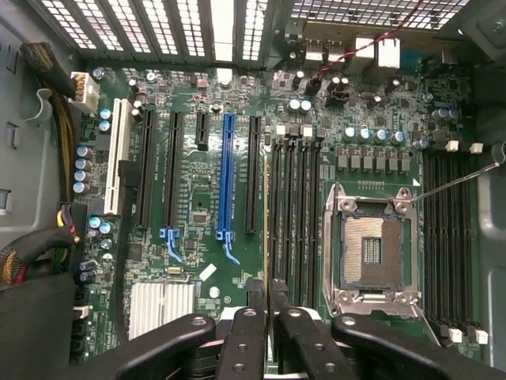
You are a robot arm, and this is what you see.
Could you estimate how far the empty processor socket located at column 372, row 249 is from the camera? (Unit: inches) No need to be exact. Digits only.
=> 10
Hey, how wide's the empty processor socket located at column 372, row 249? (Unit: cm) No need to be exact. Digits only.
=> 5
